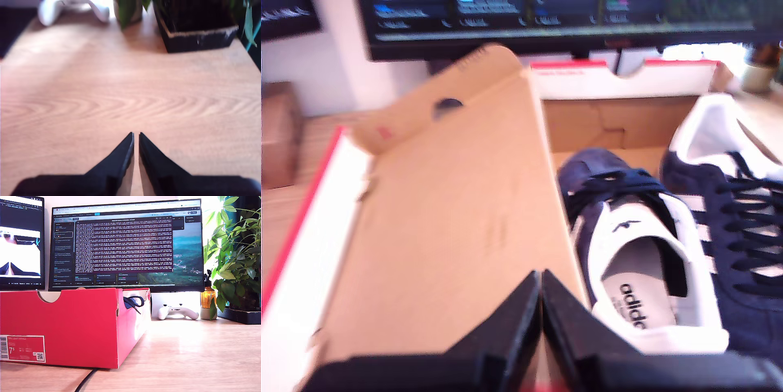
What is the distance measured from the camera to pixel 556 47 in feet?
1.358

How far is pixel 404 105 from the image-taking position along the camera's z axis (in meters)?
0.416

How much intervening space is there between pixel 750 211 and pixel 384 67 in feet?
1.530

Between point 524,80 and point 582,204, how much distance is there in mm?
153

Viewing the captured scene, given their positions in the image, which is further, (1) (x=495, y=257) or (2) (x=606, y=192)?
(2) (x=606, y=192)

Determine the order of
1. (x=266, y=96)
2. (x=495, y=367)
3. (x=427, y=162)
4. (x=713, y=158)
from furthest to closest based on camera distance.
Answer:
1. (x=266, y=96)
2. (x=427, y=162)
3. (x=713, y=158)
4. (x=495, y=367)

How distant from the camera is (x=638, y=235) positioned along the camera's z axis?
0.783 ft

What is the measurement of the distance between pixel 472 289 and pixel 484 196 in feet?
0.260

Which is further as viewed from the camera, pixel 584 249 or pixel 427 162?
pixel 427 162

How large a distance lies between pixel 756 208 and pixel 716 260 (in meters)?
0.050

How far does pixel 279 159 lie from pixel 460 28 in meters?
0.230

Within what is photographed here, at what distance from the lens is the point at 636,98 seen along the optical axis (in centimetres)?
41.0

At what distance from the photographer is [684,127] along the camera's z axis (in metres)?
0.367

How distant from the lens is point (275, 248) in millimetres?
335

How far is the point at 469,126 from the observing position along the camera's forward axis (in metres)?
0.362

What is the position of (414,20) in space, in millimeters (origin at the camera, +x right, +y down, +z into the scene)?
(-117, -184, 374)

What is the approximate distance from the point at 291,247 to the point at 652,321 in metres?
0.277

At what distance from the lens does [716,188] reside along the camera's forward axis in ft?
0.959

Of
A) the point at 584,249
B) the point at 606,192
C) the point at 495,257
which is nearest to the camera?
the point at 495,257

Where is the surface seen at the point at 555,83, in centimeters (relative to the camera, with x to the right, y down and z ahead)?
(2.5, -12.7, 38.9)

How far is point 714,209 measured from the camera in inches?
11.41

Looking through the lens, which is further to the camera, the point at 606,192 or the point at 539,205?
the point at 606,192

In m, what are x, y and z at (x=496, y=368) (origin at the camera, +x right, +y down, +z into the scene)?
(-0.006, 0.029, 0.066)
